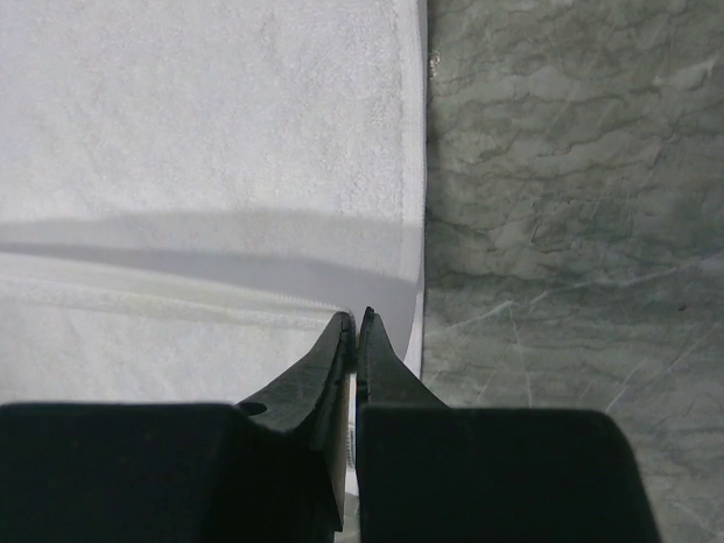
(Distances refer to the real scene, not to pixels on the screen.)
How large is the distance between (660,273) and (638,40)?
0.268ft

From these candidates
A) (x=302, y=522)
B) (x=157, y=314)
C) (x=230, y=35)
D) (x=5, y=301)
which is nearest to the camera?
(x=302, y=522)

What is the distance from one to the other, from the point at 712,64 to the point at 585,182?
0.050m

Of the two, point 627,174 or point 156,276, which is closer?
point 627,174

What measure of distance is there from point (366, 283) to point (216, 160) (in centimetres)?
9.1

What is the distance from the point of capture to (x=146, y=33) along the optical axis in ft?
0.674

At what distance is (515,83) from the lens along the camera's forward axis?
0.162 m

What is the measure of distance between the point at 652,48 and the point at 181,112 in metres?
0.191

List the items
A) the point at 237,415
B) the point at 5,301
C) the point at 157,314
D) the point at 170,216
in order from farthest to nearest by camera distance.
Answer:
the point at 5,301, the point at 157,314, the point at 170,216, the point at 237,415

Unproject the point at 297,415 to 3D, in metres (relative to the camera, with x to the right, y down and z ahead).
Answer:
(-0.010, 0.022, 0.070)

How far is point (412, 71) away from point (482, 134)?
3.5 centimetres

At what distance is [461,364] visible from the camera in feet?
0.676

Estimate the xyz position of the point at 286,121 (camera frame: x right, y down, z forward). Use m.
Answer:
(-0.032, -0.064, 0.195)

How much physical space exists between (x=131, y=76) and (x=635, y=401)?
0.875 feet

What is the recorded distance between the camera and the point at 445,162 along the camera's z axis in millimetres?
179

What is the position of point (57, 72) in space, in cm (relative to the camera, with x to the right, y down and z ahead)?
(-15.2, -9.9, 22.9)

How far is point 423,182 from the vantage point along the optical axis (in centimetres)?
18.3

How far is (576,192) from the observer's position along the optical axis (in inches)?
6.55

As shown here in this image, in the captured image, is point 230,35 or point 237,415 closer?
point 237,415

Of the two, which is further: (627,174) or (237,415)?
(627,174)

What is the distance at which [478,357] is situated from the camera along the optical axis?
7.95 inches

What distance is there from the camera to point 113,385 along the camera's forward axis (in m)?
0.296

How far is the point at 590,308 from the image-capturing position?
0.178 metres
